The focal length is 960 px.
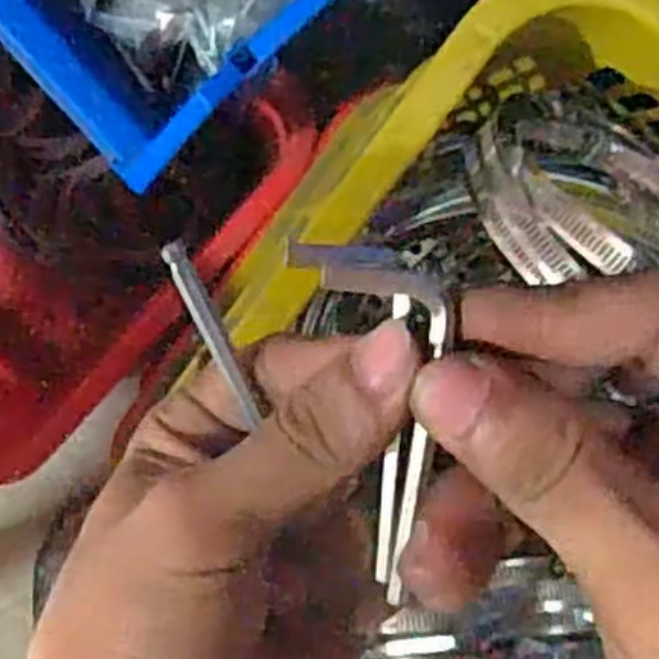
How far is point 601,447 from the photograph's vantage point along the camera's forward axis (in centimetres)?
18.6

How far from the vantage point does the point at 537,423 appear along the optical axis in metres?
0.186

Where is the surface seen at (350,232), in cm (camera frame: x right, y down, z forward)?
(0.7, -3.6, 36.4)

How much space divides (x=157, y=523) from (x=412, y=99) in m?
0.219

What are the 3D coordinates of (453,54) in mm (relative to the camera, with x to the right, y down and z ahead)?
(45, -102, 363)

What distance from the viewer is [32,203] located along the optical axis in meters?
0.916

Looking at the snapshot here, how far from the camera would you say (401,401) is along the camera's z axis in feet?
0.636

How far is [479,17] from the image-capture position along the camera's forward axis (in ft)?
1.189

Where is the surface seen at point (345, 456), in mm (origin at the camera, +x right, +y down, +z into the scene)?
(3, 26, 197)

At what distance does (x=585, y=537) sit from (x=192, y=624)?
3.07 inches

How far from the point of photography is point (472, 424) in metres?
0.190

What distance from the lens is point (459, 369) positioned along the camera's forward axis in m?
0.191

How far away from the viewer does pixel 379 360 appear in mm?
196

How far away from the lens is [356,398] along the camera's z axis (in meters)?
0.197
